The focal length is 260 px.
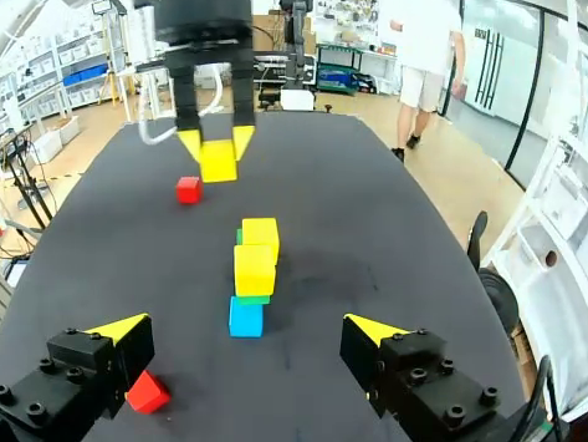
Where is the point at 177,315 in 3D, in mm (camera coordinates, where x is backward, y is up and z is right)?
(-241, -99, -119)

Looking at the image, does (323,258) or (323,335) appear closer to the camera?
(323,335)

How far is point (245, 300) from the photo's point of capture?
0.224 metres

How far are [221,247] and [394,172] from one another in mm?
367

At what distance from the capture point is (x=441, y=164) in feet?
7.526

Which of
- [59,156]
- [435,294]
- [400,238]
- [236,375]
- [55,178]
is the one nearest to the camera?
[236,375]

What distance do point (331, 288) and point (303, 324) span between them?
0.184 ft

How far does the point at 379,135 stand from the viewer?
8.512ft

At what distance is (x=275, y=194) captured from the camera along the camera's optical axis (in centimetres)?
40.7

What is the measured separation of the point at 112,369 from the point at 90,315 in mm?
242

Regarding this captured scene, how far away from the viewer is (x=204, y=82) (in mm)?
3385

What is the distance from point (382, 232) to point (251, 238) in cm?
22.4

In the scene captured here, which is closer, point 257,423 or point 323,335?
point 257,423

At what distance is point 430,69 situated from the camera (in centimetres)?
162.1

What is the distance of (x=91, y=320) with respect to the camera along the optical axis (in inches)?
8.31

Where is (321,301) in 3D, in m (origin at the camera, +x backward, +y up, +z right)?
(-0.275, -0.087, 0.031)

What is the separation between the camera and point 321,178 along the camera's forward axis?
451 millimetres

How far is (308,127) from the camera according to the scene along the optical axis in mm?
613

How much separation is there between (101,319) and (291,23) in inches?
102.09

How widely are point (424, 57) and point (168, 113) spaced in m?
2.597

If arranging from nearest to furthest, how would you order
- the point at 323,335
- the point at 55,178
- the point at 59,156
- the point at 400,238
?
the point at 323,335 → the point at 400,238 → the point at 55,178 → the point at 59,156

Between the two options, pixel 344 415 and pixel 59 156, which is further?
pixel 59 156

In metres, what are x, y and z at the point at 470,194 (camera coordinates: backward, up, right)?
(-1.973, 0.237, 1.603)
